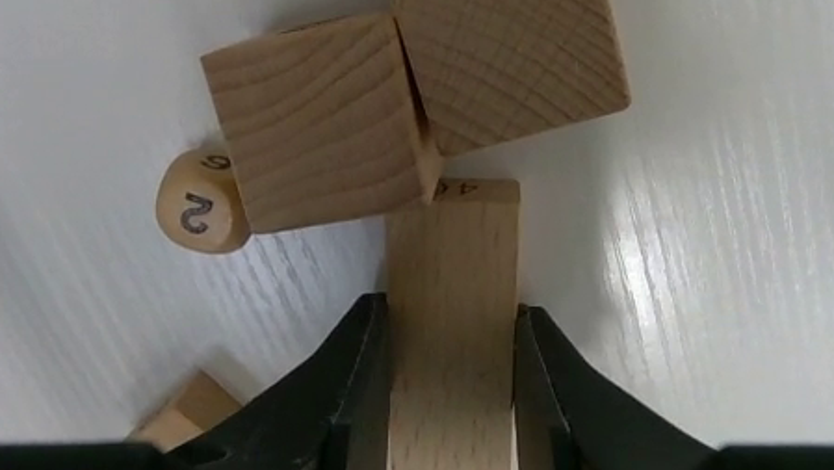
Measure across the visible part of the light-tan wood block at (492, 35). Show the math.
Actual size ≈ 2.9 cm
Edges: (409, 58), (608, 4)
Size in pixels = √((608 - 409)² + (58 - 4)²) = 206 px
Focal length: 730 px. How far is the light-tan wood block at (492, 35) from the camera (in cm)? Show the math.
Distance from the camera = focal length × actual size / size in pixels = 730 × 2.9 / 206 = 10.3 cm
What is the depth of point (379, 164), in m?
0.11
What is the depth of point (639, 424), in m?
0.09
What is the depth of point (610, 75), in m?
0.11
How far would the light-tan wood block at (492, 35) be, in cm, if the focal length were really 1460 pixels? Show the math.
Distance from the camera = focal length × actual size / size in pixels = 1460 × 2.9 / 206 = 20.6 cm
